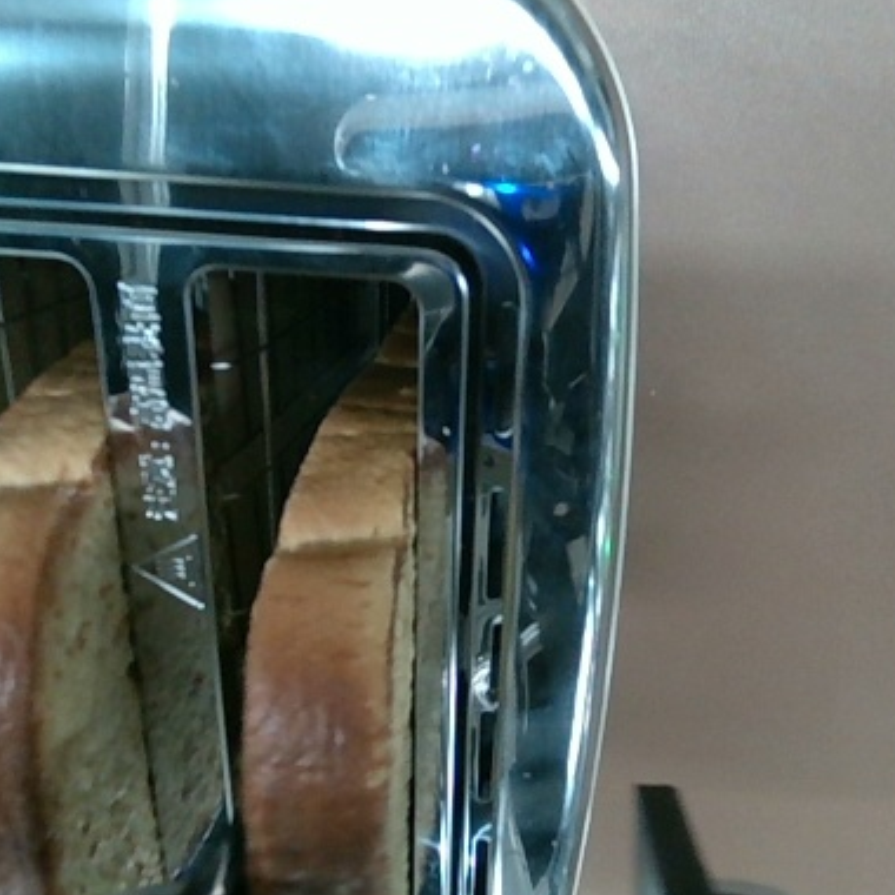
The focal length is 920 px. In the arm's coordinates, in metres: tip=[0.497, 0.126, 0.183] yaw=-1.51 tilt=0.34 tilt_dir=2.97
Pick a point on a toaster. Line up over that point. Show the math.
Toaster: pixel (194, 140)
Going straight down, the gripper lands at: (474, 781)
Gap right in the picture ≈ -0.035 m
Gap up in the picture ≈ 0.115 m
Picture right, in the arm's axes = (cos(yaw), sin(yaw)) = (cos(-1.51), sin(-1.51)) = (0.061, -0.998)
Picture up, in the arm's axes = (-sin(yaw), cos(yaw)) = (0.998, 0.061)
Move = gap right × picture right + gap up × picture up = -0.035 × (0.061, -0.998) + 0.115 × (0.998, 0.061) = (0.113, 0.042) m
Target = tip + move = (0.497, 0.126) + (0.113, 0.042) = (0.610, 0.168) m
Length of the move = √(0.113² + 0.042²) = 0.121 m
Lined up to begin with (within 0.02 m)? 0.121 ≥ 0.02, so no
